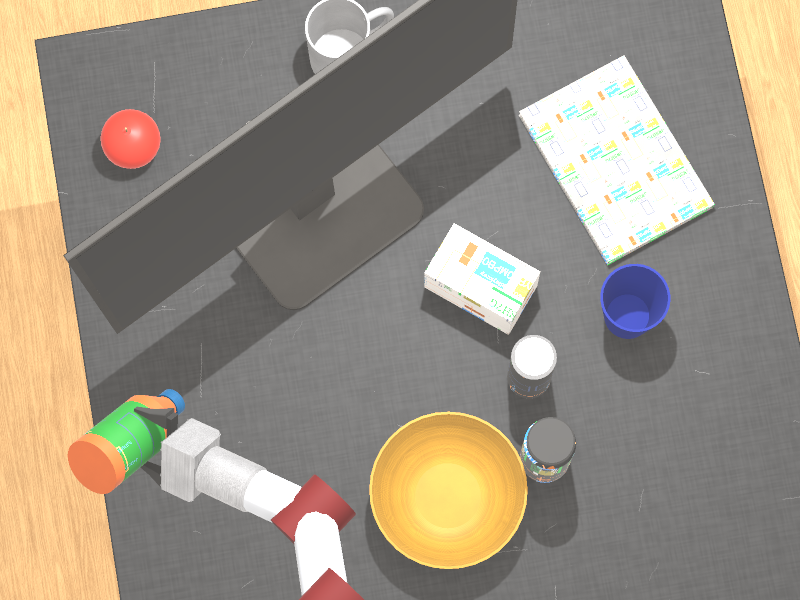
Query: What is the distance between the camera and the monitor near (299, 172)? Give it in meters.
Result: 2.46 metres
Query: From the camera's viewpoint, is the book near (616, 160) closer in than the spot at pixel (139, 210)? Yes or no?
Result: no
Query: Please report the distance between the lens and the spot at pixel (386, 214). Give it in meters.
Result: 2.68 metres
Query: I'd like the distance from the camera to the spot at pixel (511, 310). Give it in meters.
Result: 2.58 metres
